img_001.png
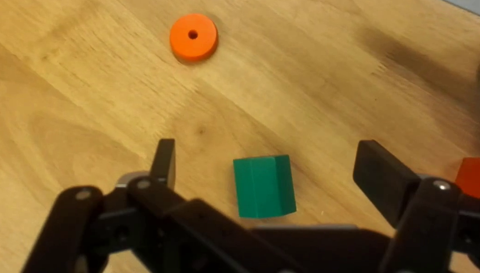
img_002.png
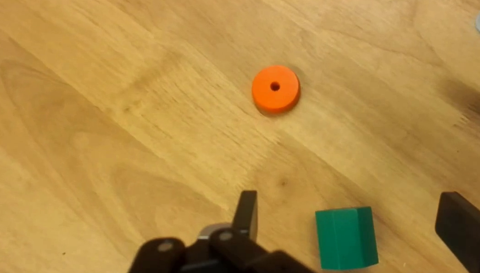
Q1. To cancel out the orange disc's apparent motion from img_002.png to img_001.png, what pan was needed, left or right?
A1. left

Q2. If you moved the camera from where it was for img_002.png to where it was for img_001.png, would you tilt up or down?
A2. down

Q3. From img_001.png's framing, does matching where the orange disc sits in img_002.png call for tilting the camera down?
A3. no

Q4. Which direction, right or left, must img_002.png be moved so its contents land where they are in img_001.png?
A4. left

